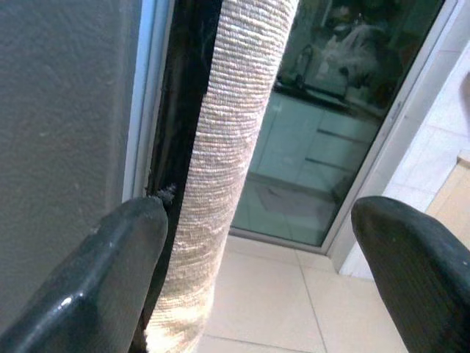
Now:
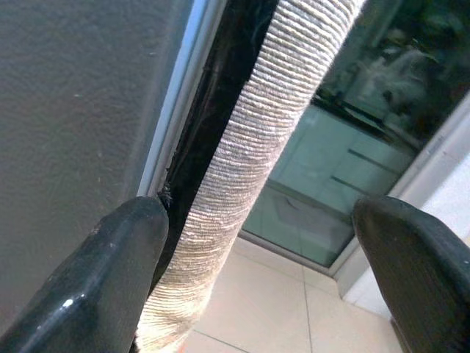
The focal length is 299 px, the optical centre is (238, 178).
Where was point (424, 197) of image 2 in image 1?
[395, 162]
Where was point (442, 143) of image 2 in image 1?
[402, 107]
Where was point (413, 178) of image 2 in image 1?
[382, 146]
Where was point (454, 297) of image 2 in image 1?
on the gripper
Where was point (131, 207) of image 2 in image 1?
on the gripper
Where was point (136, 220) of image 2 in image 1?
on the gripper
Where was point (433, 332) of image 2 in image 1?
on the gripper
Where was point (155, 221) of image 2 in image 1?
on the gripper
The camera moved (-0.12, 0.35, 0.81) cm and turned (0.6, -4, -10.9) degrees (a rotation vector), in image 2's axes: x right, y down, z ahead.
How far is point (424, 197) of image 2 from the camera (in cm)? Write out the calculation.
Same point in image 1: (395, 162)
Lens distortion: small
Corrected for the turn = (395, 162) rotated by (-0.6, 4, 10.9) degrees = (422, 198)
Disparity in x = 422 - 424 = -2 px, too small to triangulate
Depth by eye ≈ 101.0 cm
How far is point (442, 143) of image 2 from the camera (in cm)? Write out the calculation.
Same point in image 1: (402, 107)
Lens distortion: small
Corrected for the turn = (402, 107) rotated by (-0.6, 4, 10.9) degrees = (441, 143)
Disparity in x = 441 - 442 = -1 px, too small to triangulate
Depth by eye ≈ 99.0 cm
